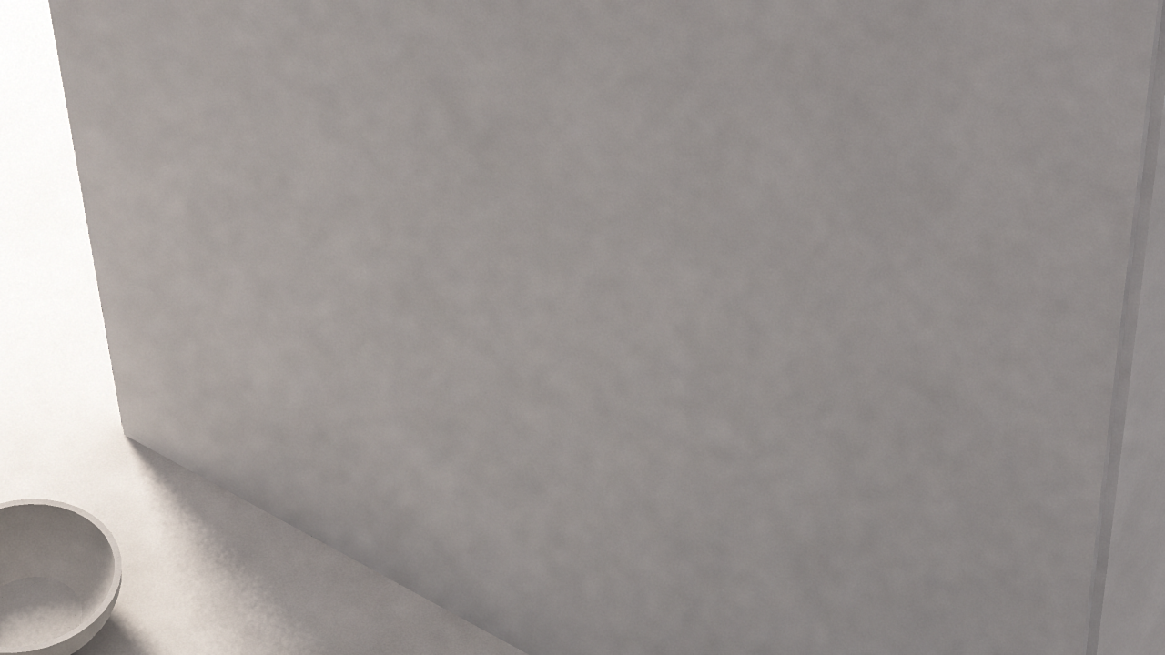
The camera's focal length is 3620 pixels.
> Tell me the distance between the camera and the spot at pixel [1045, 352].
4.0 feet
> What's the camera depth reading for the spot at pixel [795, 344]?
4.2 feet
> Is distance camera to the spot at pixel [695, 10] smaller than 3 feet? Yes or no?
no
> How far from the camera would you say the spot at pixel [754, 357] is?
4.3 feet
> The spot at pixel [884, 201] — depth?
4.0 feet
